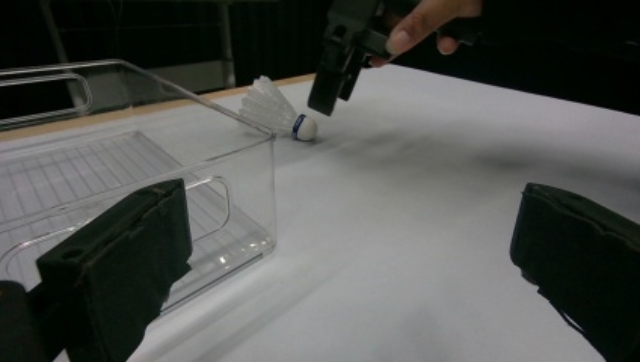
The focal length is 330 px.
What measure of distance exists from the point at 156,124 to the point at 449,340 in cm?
29.4

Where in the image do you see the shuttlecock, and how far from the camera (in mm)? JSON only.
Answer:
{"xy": [283, 116], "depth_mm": 350}

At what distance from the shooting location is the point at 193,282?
181 mm

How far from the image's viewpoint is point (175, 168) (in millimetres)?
300

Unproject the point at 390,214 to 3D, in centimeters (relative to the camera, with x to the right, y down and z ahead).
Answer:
(5.4, 2.6, 25.2)

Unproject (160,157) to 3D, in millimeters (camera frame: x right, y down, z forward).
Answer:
(-154, -23, 316)

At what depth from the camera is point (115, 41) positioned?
56.47 inches

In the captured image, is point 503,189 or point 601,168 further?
point 601,168

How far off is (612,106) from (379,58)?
508 millimetres

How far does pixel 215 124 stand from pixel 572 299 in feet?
0.658

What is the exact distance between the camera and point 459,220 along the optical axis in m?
0.248

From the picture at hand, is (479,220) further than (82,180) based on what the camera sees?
No

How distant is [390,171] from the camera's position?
0.311m

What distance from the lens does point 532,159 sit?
0.346 m

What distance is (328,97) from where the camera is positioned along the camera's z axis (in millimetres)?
285

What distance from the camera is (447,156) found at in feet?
1.134

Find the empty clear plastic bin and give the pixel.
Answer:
(249, 174)

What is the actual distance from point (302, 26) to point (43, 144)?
1.377 meters

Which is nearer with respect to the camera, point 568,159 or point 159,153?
point 159,153
